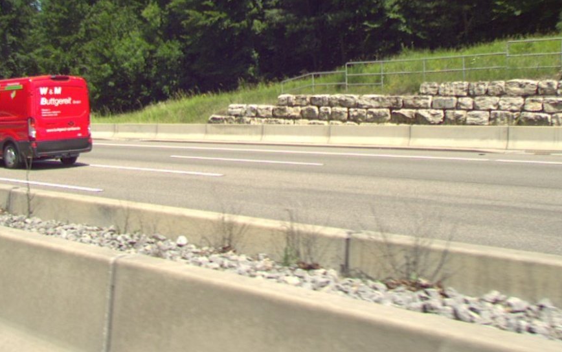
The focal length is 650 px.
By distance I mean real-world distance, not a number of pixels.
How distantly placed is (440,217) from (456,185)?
3.62m

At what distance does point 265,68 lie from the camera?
4331cm

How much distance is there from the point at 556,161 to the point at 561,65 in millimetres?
8685

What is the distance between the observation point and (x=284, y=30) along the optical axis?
141ft

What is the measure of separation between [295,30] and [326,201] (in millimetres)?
29703

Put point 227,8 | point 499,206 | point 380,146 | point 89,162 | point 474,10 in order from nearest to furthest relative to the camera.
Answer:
point 499,206 → point 89,162 → point 380,146 → point 474,10 → point 227,8

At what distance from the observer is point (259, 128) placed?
94.2 ft

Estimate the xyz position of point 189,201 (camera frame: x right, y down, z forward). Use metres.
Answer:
(-1.56, 0.41, 10.86)

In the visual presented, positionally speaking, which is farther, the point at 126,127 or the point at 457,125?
the point at 457,125

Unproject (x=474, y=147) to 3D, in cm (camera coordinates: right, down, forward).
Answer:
(660, -99, 2293)

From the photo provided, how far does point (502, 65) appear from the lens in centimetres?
2787

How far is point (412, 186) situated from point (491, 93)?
15114 millimetres

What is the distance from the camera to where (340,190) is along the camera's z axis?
12.3 metres

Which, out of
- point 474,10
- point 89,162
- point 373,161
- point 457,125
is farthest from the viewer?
point 474,10

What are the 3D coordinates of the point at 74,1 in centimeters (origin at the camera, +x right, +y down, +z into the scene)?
(-1985, -1619, 5941)

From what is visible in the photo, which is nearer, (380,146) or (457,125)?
(380,146)

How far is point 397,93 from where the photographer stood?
29319mm

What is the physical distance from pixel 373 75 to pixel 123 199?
20947 millimetres

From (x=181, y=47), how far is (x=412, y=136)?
28.6 m

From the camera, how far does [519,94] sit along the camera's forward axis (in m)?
25.8

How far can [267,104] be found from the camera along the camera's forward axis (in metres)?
35.6

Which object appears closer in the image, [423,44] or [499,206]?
[499,206]

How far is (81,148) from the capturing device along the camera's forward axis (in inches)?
598
